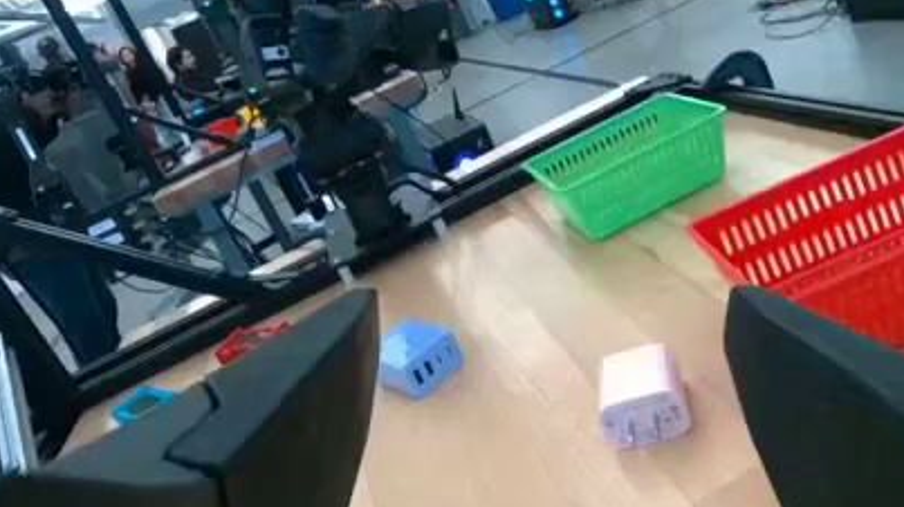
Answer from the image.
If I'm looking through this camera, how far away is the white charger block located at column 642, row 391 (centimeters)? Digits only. 35
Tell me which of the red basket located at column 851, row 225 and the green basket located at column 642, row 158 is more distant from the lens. green basket
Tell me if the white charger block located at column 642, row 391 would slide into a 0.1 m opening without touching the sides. yep
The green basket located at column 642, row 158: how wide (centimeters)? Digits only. 15
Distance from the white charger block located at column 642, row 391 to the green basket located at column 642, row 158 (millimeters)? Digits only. 260
